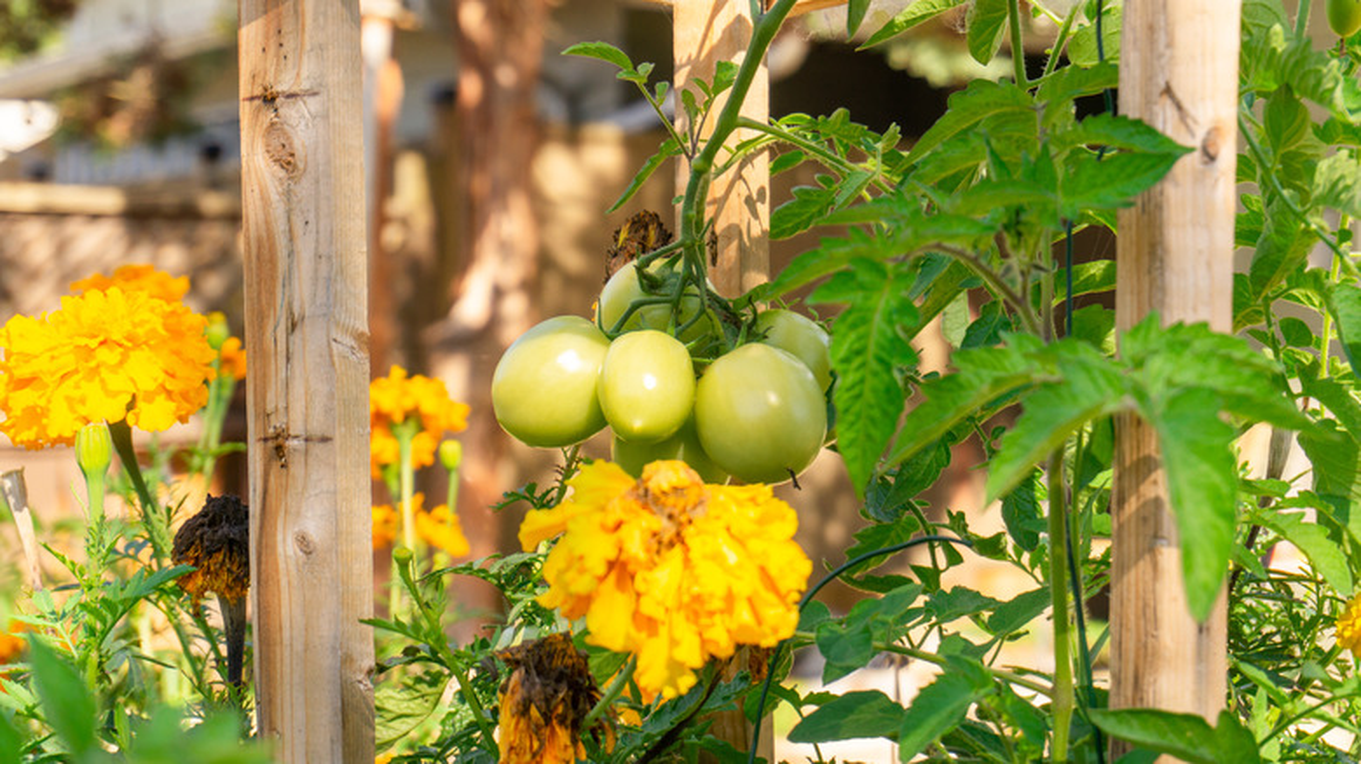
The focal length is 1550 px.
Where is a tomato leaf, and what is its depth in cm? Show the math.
Position in the image: (869, 358)
Opposite edges: (861, 496), (875, 260)
Span in the image = √((875 − 861)² + (496 − 260)²) = 236 px
True span ≈ 8.1 cm
Distance from the camera = focal length × true span / span in the image = 1550 × 8.1 / 236 = 53.2 cm
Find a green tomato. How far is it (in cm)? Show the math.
Position in the image: (759, 414)
Opposite edges: (731, 353), (789, 477)
Span in the image = √((789 − 731)² + (477 − 353)²) = 137 px
True span ≈ 6.0 cm
Distance from the camera = focal length × true span / span in the image = 1550 × 6.0 / 137 = 67.9 cm
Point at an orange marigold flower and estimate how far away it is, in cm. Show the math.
Position in the image: (670, 569)
Opposite edges: (520, 538), (800, 593)
Span in the image = √((800 − 520)² + (593 − 538)²) = 285 px
True span ≈ 11.3 cm
Distance from the camera = focal length × true span / span in the image = 1550 × 11.3 / 285 = 61.5 cm
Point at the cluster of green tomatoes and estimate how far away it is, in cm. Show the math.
Position in the image: (670, 382)
Opposite edges: (499, 365), (824, 396)
Span in the image = √((824 − 499)² + (396 − 365)²) = 326 px
True span ≈ 14.7 cm
Distance from the camera = focal length × true span / span in the image = 1550 × 14.7 / 326 = 69.9 cm
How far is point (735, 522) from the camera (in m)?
0.620
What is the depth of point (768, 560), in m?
0.618
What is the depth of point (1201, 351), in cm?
51.4
